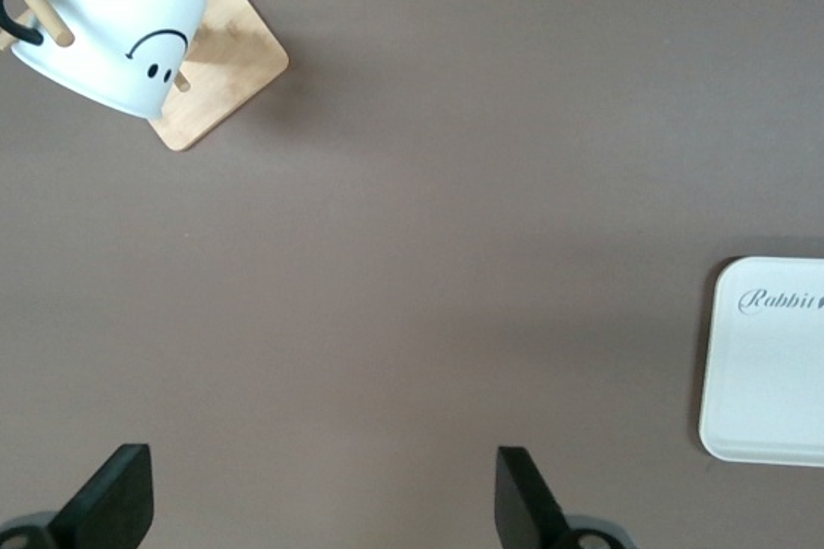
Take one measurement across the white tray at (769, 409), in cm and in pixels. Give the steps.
Physical size: about 21.9 cm
Opposite edges: (767, 462), (775, 260)
Size in the image = sqrt((775 - 767)^2 + (462 - 260)^2) = 202 px
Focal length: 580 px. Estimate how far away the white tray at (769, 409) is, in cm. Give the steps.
Depth = focal length * physical size / size in the image = 580 * 21.9 / 202 = 62.9 cm
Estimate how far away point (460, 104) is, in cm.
60.0
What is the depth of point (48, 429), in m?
0.69
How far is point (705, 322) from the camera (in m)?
0.61
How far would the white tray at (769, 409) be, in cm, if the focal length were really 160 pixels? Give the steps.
Depth = focal length * physical size / size in the image = 160 * 21.9 / 202 = 17.3 cm
